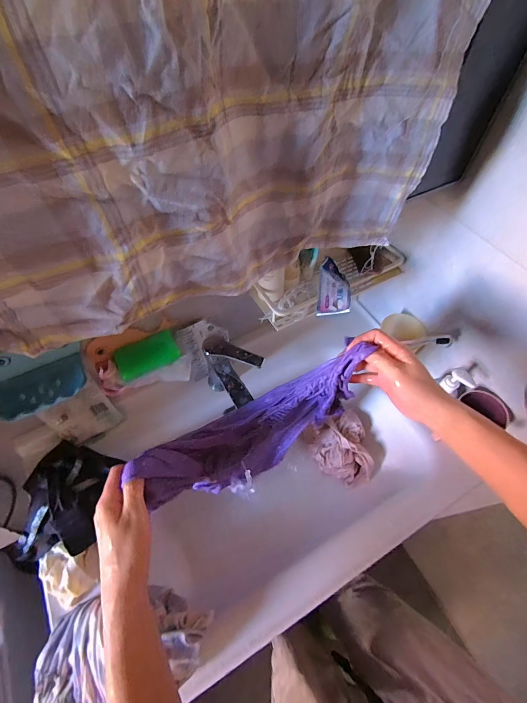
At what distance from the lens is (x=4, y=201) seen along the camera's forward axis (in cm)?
20.2

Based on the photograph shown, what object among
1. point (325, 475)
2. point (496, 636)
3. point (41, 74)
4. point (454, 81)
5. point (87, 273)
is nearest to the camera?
point (41, 74)

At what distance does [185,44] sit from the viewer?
0.626 feet

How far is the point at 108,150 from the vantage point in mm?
210

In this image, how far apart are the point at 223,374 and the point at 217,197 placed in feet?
1.249

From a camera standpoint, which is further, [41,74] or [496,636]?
[496,636]

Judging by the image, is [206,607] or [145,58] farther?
[206,607]

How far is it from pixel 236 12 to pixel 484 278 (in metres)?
0.496

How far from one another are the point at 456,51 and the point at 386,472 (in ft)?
2.153

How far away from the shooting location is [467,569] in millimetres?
1261

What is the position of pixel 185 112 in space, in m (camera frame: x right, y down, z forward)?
(-0.050, -0.155, 0.214)

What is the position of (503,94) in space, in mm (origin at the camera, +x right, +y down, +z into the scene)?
(294, -315, 404)

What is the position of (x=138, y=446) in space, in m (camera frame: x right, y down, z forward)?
(-0.262, 0.198, 0.689)

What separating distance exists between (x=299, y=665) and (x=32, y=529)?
1.684ft

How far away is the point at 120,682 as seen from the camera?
0.956ft

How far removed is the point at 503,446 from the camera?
1.185 feet

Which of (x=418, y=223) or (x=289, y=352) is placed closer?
(x=418, y=223)

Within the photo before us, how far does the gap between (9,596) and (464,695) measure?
1071 millimetres

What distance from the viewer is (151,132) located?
0.211m

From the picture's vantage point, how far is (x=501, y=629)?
45.97 inches

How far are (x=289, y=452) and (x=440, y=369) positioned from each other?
367mm

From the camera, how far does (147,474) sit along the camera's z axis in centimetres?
38.4

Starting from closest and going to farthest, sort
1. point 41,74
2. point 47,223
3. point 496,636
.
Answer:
point 41,74, point 47,223, point 496,636
